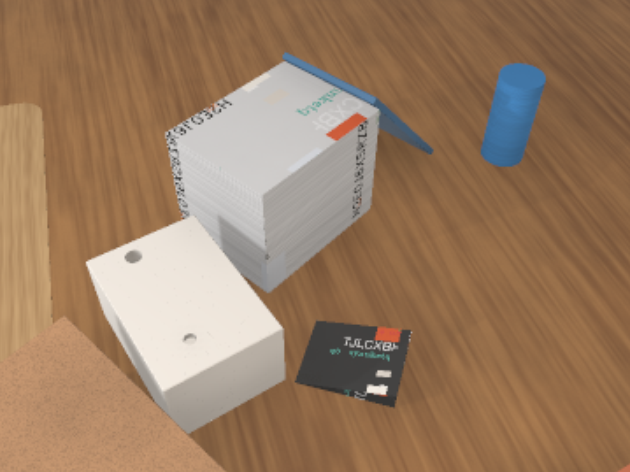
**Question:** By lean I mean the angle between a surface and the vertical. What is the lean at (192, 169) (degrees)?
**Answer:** 0°.

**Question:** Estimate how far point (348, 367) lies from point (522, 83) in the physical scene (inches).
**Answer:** 9 inches.

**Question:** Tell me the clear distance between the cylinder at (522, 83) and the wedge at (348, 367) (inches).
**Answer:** 7 inches.

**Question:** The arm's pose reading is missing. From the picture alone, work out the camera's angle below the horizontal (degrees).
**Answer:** 46°.

